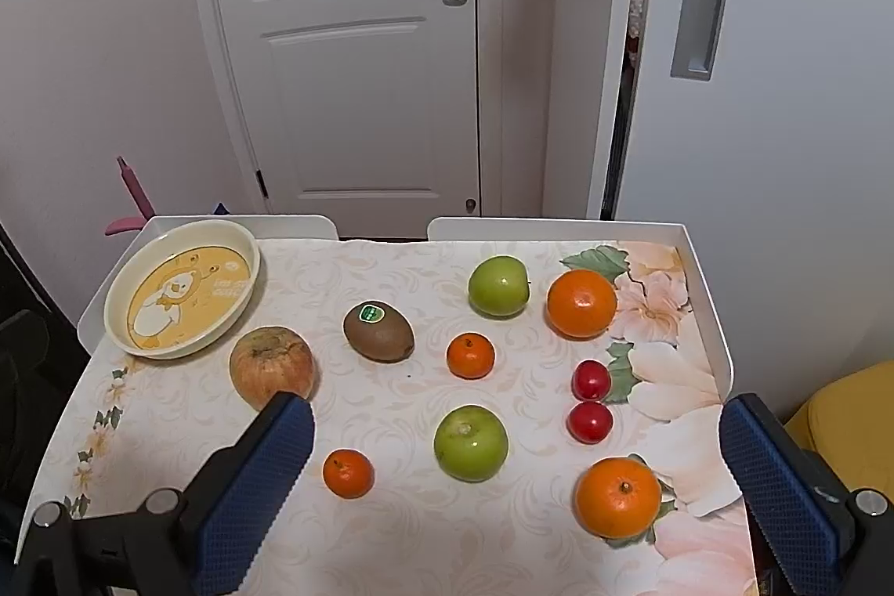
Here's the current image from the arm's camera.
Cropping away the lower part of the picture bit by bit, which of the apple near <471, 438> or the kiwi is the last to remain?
the kiwi

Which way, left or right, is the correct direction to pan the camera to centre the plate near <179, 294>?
left

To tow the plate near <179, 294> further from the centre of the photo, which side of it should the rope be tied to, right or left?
left

